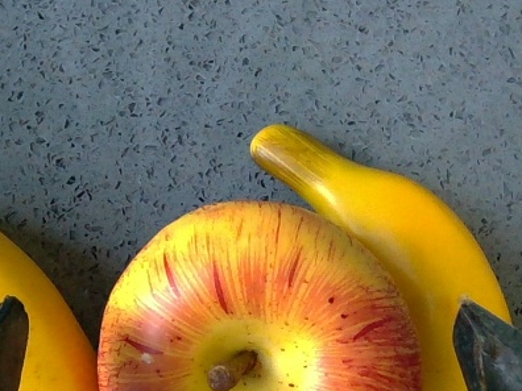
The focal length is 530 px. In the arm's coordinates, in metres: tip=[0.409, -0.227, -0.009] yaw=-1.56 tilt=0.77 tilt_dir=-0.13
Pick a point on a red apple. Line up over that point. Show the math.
Red apple: at (261, 358)
Where the gripper would land: (232, 315)
Offset right in the picture ≈ 0.009 m
Offset up in the picture ≈ -0.008 m
Picture right, in the arm's axes = (cos(yaw), sin(yaw)) = (cos(-1.56), sin(-1.56)) = (0.011, -1.000)
Picture up, in the arm's axes = (-sin(yaw), cos(yaw)) = (1.000, 0.011)
Move = offset right × picture right + offset up × picture up = 0.009 × (0.011, -1.000) + (-0.008) × (1.000, 0.011) = (-0.008, -0.009) m
Goal = tip + move = (0.409, -0.227) + (-0.008, -0.009) = (0.401, -0.236) m
Distance to move = √((-0.008)² + (-0.009)²) = 0.012 m
Already lined up (within 0.02 m)? 0.012 < 0.02, so yes
